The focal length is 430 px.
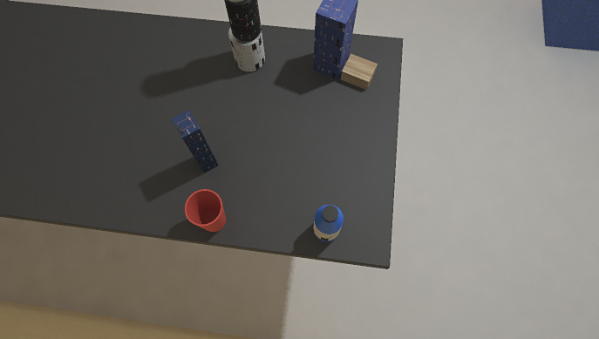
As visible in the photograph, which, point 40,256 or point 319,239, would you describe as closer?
point 319,239

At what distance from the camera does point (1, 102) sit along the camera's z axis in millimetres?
1027

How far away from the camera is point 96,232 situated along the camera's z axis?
5.941ft

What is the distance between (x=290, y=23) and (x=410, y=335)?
1.54 m

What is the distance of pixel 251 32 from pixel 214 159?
28.5 centimetres

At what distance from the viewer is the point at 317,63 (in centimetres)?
101.6

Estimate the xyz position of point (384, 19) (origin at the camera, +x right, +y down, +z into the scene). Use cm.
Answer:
(42.8, -75.2, 217.6)

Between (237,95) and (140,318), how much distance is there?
112.0 cm

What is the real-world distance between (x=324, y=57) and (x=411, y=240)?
105.8 cm

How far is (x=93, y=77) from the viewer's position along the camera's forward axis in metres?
1.05

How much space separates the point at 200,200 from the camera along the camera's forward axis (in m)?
0.87

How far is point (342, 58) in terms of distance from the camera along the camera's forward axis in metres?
0.98

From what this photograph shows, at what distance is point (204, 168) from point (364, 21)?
5.035 feet

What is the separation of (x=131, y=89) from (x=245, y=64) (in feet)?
0.94

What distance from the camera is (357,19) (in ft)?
7.14

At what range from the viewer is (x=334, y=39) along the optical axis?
2.986ft

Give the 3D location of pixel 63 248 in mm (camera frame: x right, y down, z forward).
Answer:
(-991, 332, 1787)

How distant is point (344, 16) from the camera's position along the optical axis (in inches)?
33.72

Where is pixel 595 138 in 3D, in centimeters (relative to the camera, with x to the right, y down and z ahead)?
(131.2, -13.6, 194.6)
